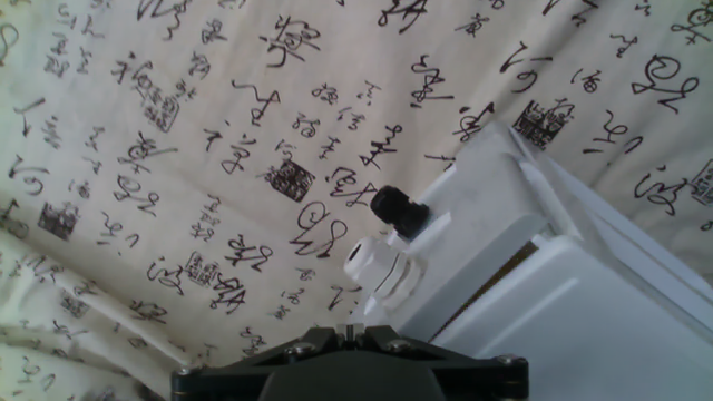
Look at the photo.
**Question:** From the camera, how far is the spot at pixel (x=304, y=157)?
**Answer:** 410 mm

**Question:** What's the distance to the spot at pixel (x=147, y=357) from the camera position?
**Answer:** 485 mm

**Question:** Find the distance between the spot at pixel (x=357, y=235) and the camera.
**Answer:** 431 mm

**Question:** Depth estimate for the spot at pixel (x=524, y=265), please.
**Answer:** 211 mm

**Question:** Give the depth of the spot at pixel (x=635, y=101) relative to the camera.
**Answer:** 366 mm

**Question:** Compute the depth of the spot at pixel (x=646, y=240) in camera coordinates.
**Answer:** 395 mm

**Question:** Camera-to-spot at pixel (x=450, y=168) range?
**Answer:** 381 mm

